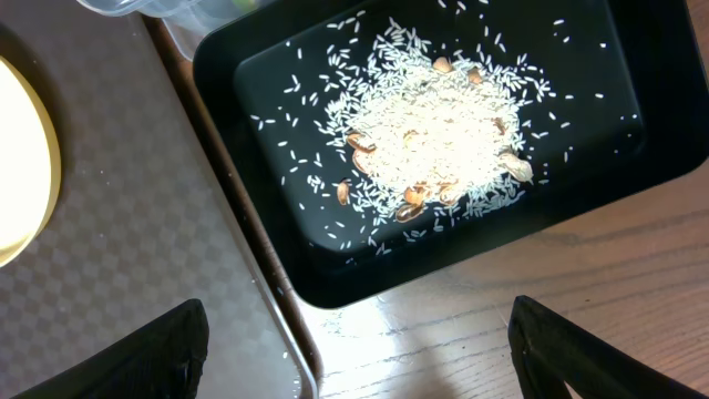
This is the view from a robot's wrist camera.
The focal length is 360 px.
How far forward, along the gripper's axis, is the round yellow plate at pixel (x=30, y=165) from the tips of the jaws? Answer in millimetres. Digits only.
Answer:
179
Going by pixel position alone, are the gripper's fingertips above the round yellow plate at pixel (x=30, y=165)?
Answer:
no
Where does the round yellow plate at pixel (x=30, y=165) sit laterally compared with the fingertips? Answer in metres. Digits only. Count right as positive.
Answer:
-0.242
